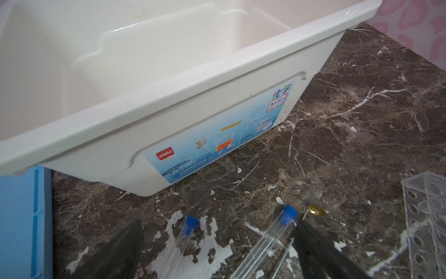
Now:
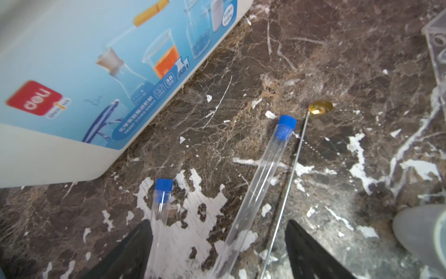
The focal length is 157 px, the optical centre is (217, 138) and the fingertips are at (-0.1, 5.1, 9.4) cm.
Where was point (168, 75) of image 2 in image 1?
[220, 150]
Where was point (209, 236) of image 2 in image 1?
[211, 277]
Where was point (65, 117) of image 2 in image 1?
[166, 162]
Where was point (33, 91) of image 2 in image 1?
[167, 150]
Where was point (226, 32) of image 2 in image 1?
[263, 132]
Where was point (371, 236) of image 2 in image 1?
out of view
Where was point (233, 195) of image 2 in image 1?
[238, 252]
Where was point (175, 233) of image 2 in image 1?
[187, 264]
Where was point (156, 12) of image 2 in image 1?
[232, 126]
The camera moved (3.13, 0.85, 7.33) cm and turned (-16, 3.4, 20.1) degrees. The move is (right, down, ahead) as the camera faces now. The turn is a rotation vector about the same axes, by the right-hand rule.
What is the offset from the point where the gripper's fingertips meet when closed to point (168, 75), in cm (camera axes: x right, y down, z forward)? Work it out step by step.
Same point in image 1: (220, 150)
Lens distortion: small
Without the rotation = (220, 150) rotated by (16, -3.4, -20.1) degrees = (207, 106)
Disparity in x = 207 − 168 = 39 px
Pixels from centre = 207 − 217 = -10 px
Depth = (focal length × move right − pixels from centre × move ahead) ÷ disparity = (157 × 3.13 − (-10) × 7.33) ÷ 39 = (491.41 − (-73.3)) ÷ 39 = 564.71 ÷ 39 = 14.5 cm
Right of the camera ≈ -4.6 cm
Down from the camera ≈ -5.5 cm
Offset = (right, down, depth) − fingertips = (-4.6, -5.5, 14.5) − (-0.1, 5.1, 9.4) = (-4.5, -10.6, 5.1) cm
Is that point where the fingertips would close? no
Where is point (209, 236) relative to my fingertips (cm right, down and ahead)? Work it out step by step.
Same point in image 1: (211, 277)
Lens distortion: small, but non-square pixels can throw off triangulation
Depth by eye ≈ 14.2 cm
Right of the camera ≈ -0.7 cm
Down from the camera ≈ 8.2 cm
Offset = (right, down, depth) − fingertips = (-0.7, 8.2, 14.2) − (-0.1, 5.1, 9.4) = (-0.6, 3.1, 4.8) cm
Is that point where the fingertips would close? no
